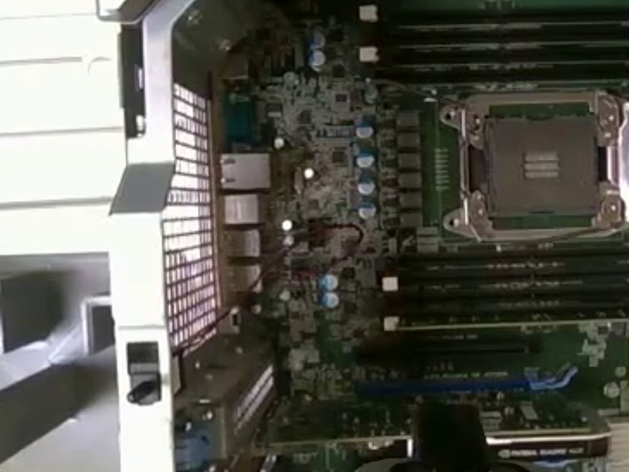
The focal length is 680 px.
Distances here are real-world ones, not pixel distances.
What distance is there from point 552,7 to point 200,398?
0.25m

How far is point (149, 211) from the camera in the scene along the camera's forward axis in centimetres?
21.5

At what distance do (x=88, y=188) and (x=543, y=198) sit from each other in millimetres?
247

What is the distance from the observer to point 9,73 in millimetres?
395

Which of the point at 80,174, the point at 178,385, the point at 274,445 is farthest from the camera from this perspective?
the point at 80,174

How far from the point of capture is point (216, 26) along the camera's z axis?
27.4cm

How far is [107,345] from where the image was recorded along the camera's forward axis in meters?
0.37

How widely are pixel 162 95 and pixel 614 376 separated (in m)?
0.27

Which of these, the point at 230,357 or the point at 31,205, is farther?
the point at 31,205

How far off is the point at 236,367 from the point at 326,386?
77 mm

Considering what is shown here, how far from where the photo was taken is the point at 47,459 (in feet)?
1.30

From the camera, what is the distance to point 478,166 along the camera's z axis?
346 millimetres

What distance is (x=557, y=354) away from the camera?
0.35 metres

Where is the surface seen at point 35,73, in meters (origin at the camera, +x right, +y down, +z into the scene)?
(-0.152, -0.089, 0.393)

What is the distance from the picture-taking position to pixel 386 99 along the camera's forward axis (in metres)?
0.35

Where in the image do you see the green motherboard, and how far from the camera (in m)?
(535, 248), 0.344 m

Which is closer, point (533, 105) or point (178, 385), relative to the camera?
point (178, 385)

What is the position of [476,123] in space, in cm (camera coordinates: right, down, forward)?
(8.3, -5.8, 34.1)
